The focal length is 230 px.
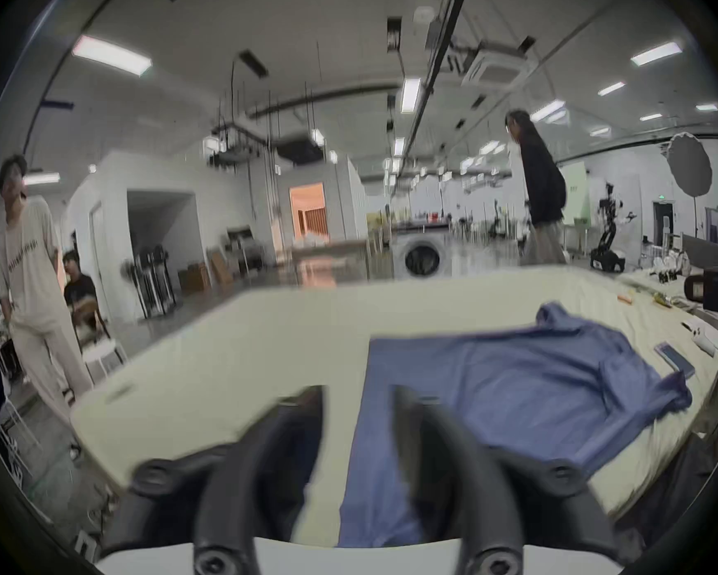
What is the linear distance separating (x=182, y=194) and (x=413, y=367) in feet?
19.454

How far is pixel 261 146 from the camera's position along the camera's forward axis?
5.869 meters

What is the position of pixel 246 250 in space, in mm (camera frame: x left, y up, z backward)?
(3034, 1001, -5798)

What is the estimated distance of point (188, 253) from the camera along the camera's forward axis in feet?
15.831

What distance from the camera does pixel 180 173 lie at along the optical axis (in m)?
3.832

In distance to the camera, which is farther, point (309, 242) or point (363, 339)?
point (309, 242)

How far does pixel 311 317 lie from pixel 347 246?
147.9 centimetres

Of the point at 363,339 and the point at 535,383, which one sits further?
the point at 363,339

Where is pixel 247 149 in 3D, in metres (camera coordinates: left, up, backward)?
(3.009, 3.719, -5.133)

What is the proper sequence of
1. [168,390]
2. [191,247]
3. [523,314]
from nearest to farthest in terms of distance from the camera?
[168,390], [523,314], [191,247]

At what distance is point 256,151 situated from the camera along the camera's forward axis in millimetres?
5570

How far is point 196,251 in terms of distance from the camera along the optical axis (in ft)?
15.704

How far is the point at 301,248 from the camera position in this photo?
232.8cm

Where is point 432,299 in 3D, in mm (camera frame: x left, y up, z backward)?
(-275, -43, -840)

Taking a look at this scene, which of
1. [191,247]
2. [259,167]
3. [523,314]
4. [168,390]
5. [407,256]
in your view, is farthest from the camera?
[259,167]

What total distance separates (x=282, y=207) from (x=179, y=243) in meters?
3.436

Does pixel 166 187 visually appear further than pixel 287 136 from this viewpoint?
No

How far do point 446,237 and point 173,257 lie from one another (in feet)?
21.022

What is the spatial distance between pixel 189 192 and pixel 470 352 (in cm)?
604.4

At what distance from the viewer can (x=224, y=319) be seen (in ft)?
2.944

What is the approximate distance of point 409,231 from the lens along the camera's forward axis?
7.079 ft

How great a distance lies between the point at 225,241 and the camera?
5.449 meters

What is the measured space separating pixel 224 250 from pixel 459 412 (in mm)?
6376
